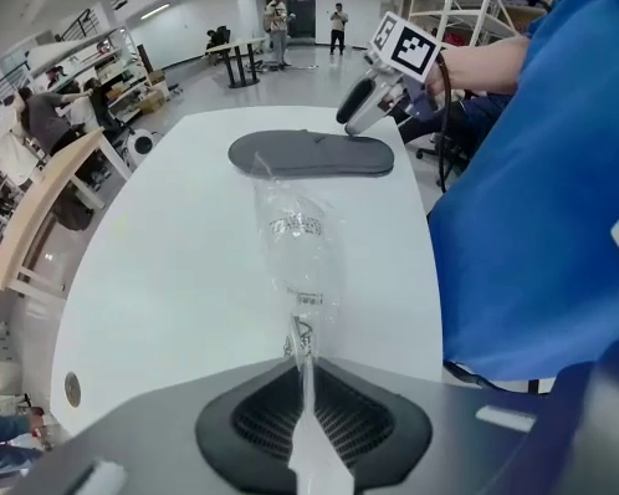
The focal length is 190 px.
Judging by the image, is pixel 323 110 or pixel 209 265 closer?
pixel 209 265

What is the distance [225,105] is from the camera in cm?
231.8

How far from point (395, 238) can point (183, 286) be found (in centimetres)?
30.1

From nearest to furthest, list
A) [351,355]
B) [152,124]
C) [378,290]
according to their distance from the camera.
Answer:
1. [351,355]
2. [378,290]
3. [152,124]

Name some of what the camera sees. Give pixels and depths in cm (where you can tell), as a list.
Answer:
- slipper [312, 154]: 30.5 cm
- bag [300, 241]

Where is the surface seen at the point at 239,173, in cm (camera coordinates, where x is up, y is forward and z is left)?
(13.6, 31.9, 12.6)

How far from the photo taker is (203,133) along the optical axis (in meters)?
0.40

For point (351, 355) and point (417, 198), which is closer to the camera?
point (351, 355)

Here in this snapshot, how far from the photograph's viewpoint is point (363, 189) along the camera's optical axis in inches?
11.76

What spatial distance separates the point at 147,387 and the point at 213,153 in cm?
42.8

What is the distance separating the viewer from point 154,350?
0.17 meters

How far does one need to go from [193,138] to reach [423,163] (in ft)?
6.04

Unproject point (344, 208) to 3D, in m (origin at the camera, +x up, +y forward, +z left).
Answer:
(0.059, 0.279, -0.053)

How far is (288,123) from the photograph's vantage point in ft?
1.32

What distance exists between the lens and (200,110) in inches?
90.46

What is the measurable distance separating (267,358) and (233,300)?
80 mm

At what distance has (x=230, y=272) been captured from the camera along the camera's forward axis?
22.7 cm

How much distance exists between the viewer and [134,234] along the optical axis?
0.26 meters
